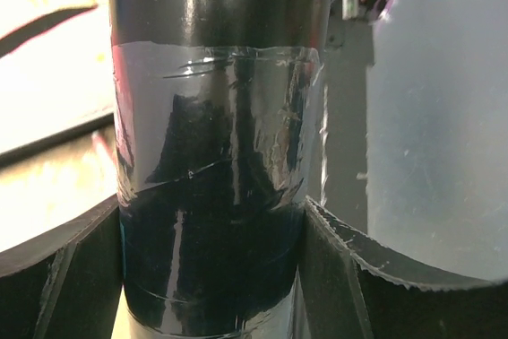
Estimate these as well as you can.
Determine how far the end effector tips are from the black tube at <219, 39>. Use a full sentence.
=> The gap between the jaw tips and the black tube at <219, 39> is about 0.083 m.
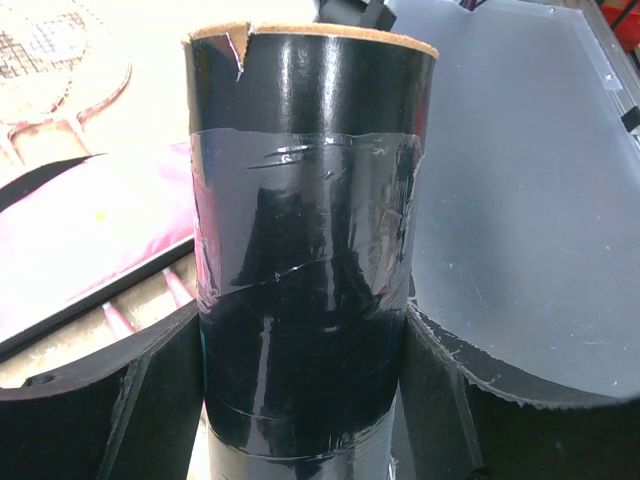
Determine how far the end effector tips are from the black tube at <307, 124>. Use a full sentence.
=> The gap between the jaw tips and the black tube at <307, 124> is about 0.084 m.
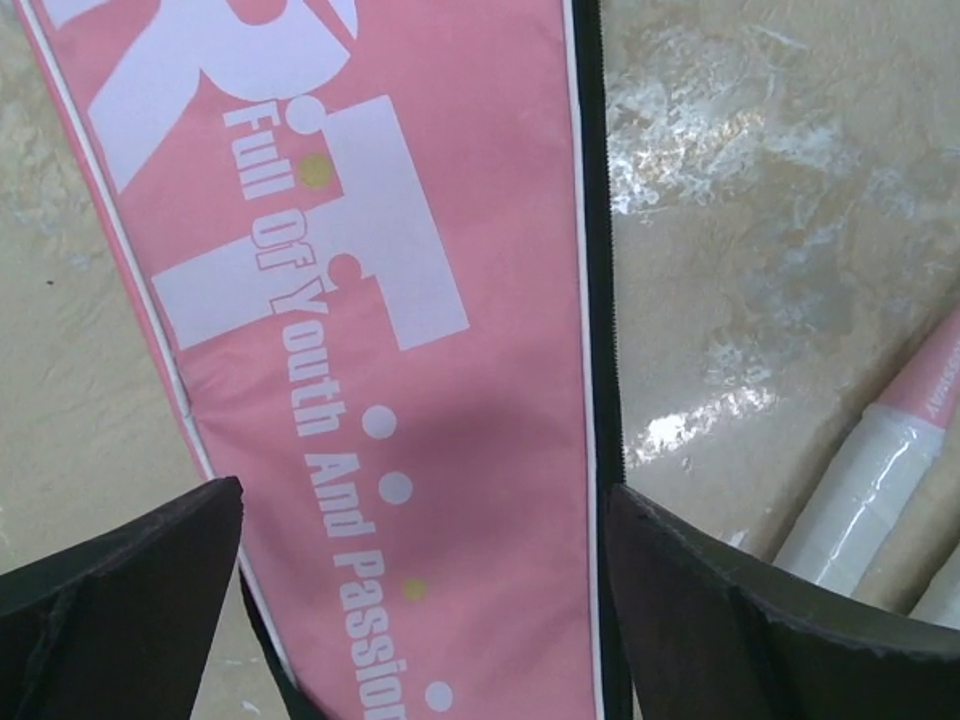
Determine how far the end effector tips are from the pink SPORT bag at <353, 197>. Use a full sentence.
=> The gap between the jaw tips and the pink SPORT bag is about 0.110 m.
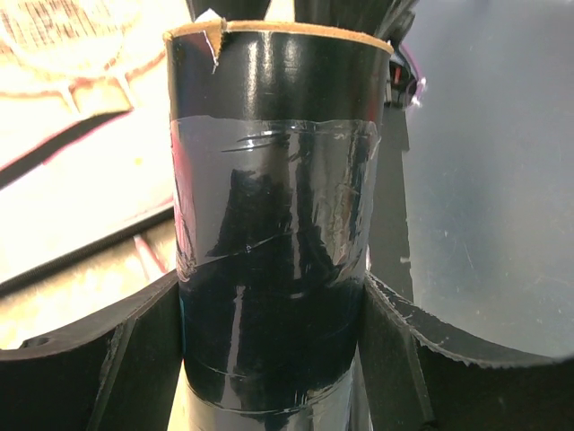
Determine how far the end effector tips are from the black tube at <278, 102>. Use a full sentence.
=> The gap between the jaw tips and the black tube at <278, 102> is about 0.086 m.
